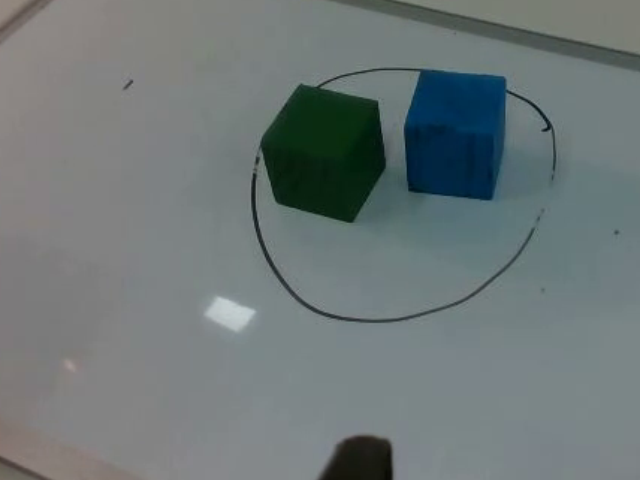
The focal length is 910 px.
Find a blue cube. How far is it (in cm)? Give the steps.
Pixel: (456, 109)
Opposite edges: (449, 195), (459, 73)
Size in pixels = √((459 - 449)² + (195 - 73)²) = 122 px
Physical size ≈ 6.8 cm
Depth = focal length × physical size / size in pixels = 910 × 6.8 / 122 = 50.7 cm
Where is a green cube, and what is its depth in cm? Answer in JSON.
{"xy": [323, 153], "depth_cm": 47.4}
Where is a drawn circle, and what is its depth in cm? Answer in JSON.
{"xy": [417, 254], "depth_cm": 49.1}
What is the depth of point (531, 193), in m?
0.518
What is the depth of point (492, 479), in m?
0.403
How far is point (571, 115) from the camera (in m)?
0.561
